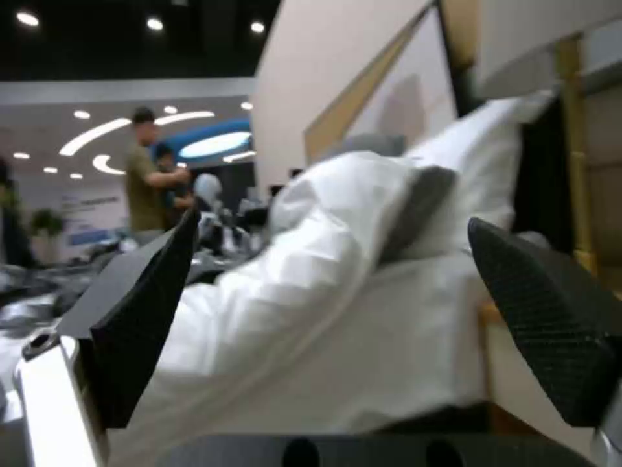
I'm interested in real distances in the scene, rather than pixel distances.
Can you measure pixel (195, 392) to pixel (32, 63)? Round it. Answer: around 479 cm
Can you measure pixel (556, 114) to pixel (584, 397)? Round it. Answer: around 79 cm
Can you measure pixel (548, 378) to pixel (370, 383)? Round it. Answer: around 47 cm
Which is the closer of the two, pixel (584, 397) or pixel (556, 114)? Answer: pixel (584, 397)
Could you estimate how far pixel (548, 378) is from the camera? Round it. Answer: around 8 cm
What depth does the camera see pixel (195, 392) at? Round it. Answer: around 43 cm
